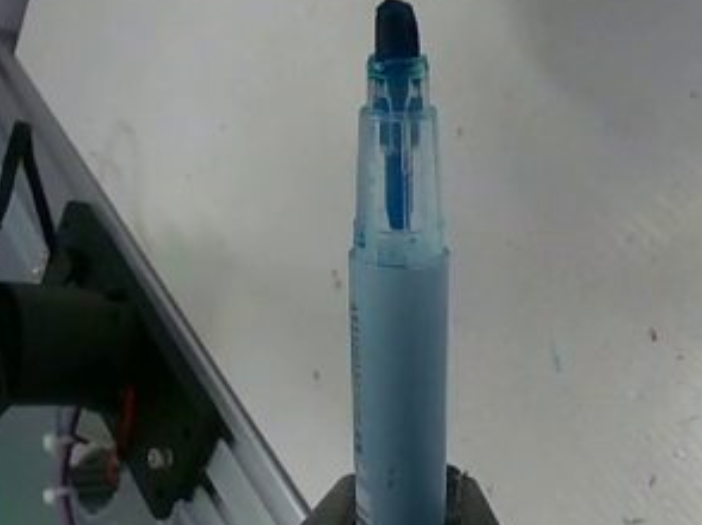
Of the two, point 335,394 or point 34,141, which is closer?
point 335,394

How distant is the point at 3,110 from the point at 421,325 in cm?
64.2

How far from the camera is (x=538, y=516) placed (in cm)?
29.4

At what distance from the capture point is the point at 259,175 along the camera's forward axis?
1.438 feet

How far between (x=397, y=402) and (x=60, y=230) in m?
0.505

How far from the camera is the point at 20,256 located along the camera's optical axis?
650 millimetres

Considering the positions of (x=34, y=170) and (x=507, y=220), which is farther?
(x=34, y=170)

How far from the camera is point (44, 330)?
0.461 meters

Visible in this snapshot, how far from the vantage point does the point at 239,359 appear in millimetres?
440

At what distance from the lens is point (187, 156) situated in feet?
1.612

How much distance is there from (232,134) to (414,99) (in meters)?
0.370

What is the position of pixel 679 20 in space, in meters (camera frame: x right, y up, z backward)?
(0.095, 0.070, -0.273)

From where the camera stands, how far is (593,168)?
0.958ft

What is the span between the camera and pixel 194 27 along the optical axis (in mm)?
494

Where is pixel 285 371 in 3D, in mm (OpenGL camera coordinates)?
(-28, -48, -411)

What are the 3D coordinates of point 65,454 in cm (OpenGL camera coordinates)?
(-16.6, -11.3, -55.4)

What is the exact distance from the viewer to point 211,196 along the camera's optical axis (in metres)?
0.470

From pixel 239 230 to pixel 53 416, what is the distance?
0.742 feet

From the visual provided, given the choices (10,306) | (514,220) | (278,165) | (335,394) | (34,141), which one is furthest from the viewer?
(34,141)

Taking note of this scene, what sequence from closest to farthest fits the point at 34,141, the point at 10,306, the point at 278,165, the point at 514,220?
the point at 514,220
the point at 278,165
the point at 10,306
the point at 34,141

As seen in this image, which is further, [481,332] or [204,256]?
[204,256]

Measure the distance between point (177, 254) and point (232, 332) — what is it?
68 millimetres

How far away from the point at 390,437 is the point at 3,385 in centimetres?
37.9
